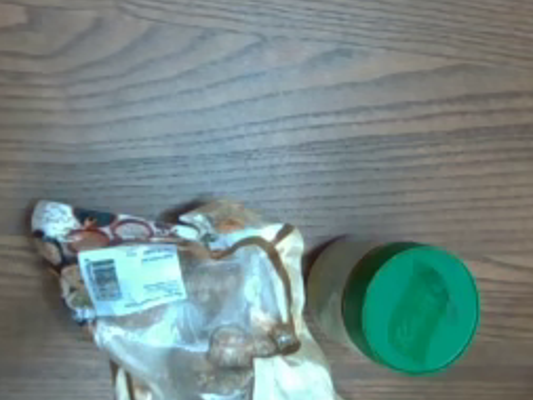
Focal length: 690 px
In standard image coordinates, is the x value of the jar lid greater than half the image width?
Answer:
Yes.
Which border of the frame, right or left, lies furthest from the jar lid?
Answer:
Left.
